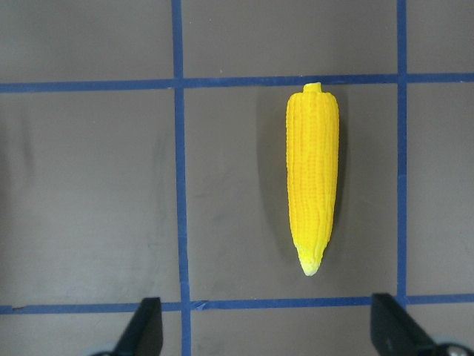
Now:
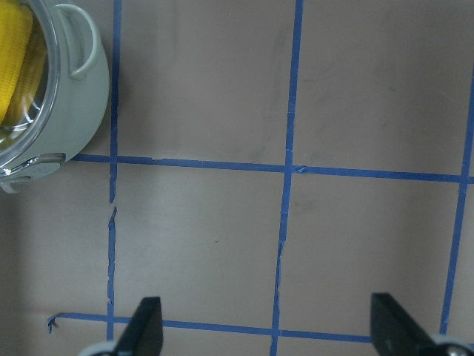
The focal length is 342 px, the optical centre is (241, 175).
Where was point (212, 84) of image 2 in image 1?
[79, 210]
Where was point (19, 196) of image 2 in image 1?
out of view
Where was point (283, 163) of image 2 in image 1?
[178, 299]
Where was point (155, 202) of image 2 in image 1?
out of view
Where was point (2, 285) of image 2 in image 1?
out of view
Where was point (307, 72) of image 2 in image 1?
[197, 186]
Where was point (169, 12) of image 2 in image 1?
[18, 125]
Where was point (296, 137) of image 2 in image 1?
[192, 266]
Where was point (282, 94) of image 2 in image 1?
[169, 215]
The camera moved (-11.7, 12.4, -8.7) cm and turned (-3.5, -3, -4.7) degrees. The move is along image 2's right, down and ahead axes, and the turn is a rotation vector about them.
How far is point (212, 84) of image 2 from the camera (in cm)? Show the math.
Same point in image 1: (79, 210)
Lens distortion: small
With the camera's turn undone = (79, 210) rotated by (3.5, 3, 4.7) degrees = (99, 176)
Parallax in x = 99 − 212 = -113 px
Pixels from centre = 99 − 241 = -142 px
Depth = (focal length × move right − pixels from centre × move ahead) / parallax = (342 × (-11.7) − (-142) × (-8.7)) / (-113) = (-4001.4 − 1235.4) / (-113) = -5236.8 / (-113) = 46.3 cm
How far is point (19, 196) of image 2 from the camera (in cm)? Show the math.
Same point in image 1: out of view, so can't triangulate
Estimated depth ≈ 49.8 cm
